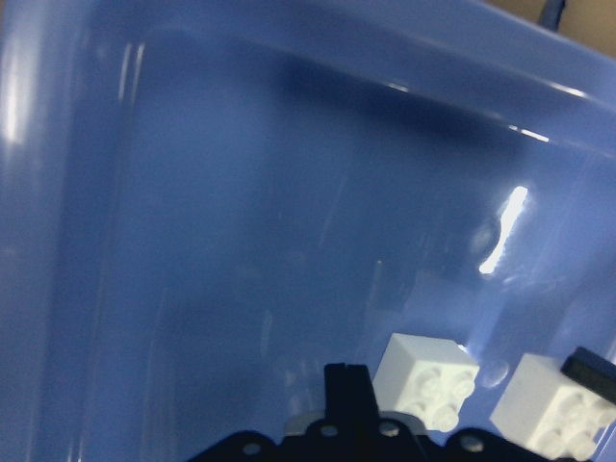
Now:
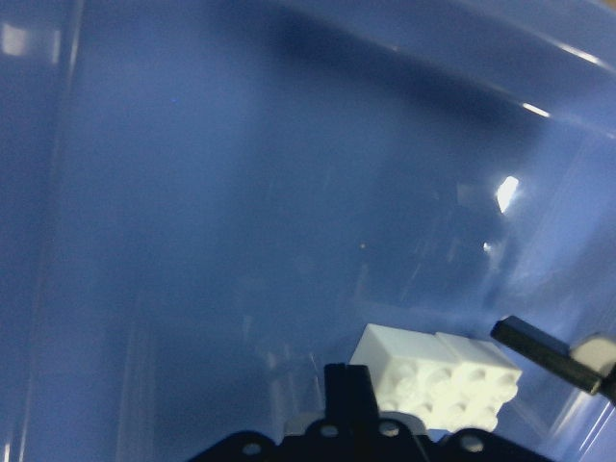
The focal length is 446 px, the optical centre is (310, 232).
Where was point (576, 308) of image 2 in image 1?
[583, 314]
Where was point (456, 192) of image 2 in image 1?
[462, 210]
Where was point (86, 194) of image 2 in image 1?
[140, 223]
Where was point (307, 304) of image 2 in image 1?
[330, 315]
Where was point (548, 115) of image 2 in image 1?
[545, 138]
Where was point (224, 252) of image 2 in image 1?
[257, 269]
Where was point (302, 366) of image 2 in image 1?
hidden
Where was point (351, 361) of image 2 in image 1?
[372, 367]
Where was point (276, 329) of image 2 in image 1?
[303, 338]
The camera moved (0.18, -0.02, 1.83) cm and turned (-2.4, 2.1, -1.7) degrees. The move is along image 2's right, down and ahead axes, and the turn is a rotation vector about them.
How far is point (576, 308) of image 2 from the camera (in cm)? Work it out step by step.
Same point in image 1: (583, 314)
Lens distortion: small
With the camera's turn undone = (583, 314) rotated by (2.4, -2.1, 1.7) degrees = (557, 301)
Disparity in x = 557 - 576 = -19 px
Pixels from centre = 557 - 310 = 247 px
Depth = (focal length · move right - pixels from centre · move ahead) / disparity = (446 · 0.18 - 247 · 1.83) / (-19) = (80.28 - 452.01) / (-19) = -371.73 / (-19) = 19.6 cm
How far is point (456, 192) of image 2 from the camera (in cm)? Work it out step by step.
Same point in image 1: (462, 210)
Lens distortion: small
With the camera's turn undone = (462, 210) rotated by (2.4, -2.1, 1.7) degrees = (445, 196)
Disparity in x = 445 - 456 = -11 px
Pixels from centre = 445 - 310 = 135 px
Depth = (focal length · move right - pixels from centre · move ahead) / disparity = (446 · 0.18 - 135 · 1.83) / (-11) = (80.28 - 247.05) / (-11) = -166.77 / (-11) = 15.2 cm
